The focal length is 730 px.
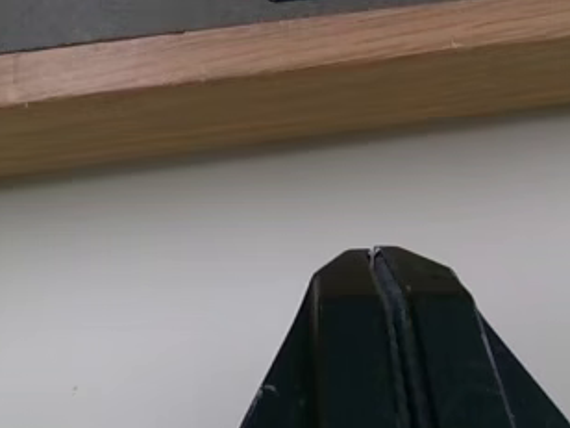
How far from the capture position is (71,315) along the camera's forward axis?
121 mm

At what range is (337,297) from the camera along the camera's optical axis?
0.247 ft

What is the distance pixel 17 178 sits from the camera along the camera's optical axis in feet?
0.437

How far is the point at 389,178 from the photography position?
0.133 m

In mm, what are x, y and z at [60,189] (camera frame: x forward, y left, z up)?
(132, 40, 4)

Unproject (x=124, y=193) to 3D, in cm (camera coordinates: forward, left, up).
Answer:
(13.2, 2.9, 0.4)

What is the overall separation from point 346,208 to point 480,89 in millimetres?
31

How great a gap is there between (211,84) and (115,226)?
3.3cm

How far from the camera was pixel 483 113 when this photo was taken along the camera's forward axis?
13.2cm

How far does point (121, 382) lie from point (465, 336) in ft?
0.212

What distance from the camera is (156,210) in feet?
0.428

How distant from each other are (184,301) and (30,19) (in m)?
0.053

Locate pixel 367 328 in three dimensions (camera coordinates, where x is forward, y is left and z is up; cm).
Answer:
(7.1, -0.8, -1.1)

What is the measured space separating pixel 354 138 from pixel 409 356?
0.074 meters

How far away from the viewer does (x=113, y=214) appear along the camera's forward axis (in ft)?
0.427

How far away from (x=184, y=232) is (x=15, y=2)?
47mm

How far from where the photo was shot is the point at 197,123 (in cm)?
12.2

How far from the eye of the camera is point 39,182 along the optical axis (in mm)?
133
